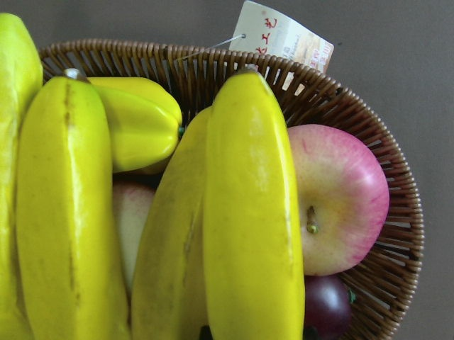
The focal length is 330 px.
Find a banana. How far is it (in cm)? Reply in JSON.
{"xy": [252, 258], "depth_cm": 11.4}
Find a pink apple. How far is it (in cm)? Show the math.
Position in the image: (342, 183)
Edges: (334, 128), (350, 267)
Size in pixels = √((350 - 334)² + (267 - 128)²) = 140 px
Real size ≈ 7.2 cm
Distance from the camera = focal length · real size / size in pixels = 330 · 7.2 / 140 = 17.0 cm
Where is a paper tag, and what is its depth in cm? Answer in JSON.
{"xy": [273, 33], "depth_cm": 20.7}
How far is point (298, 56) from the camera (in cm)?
21.8
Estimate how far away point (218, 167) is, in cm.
12.6
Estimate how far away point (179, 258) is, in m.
0.141
